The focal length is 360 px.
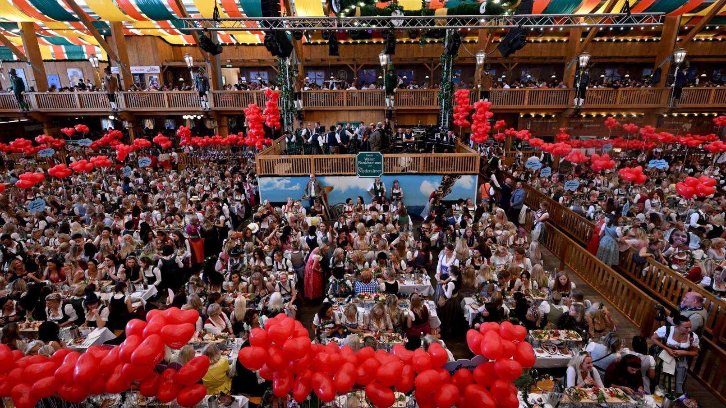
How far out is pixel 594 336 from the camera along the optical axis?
19.1ft

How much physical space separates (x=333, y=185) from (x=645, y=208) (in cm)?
959

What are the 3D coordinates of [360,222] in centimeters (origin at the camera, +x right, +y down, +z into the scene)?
(-7, 41, 844)

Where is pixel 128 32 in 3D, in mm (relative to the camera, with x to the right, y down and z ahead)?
(-12851, -9464, 19219)

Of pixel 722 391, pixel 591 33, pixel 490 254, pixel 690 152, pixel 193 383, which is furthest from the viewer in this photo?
pixel 690 152

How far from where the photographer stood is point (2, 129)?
2018cm

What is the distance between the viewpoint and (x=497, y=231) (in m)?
8.42

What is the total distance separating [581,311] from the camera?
5.46 metres

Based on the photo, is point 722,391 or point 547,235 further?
point 547,235

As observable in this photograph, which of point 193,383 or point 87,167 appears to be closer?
point 193,383

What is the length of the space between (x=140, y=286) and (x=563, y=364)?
23.4 ft

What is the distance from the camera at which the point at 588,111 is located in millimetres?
18297

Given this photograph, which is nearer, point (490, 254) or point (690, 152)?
point (490, 254)

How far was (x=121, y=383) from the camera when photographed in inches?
139

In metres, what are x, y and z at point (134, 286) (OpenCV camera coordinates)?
(-4.17, 1.49, 6.63)

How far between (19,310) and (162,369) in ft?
12.8

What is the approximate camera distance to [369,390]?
3.75 m

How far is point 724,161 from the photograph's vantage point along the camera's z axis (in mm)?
16269

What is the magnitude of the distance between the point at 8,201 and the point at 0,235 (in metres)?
3.40

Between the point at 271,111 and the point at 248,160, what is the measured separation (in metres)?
5.39

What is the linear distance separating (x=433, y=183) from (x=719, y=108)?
16401mm

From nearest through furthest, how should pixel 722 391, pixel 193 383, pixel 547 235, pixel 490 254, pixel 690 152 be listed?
pixel 193 383
pixel 722 391
pixel 490 254
pixel 547 235
pixel 690 152

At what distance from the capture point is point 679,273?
23.5 feet
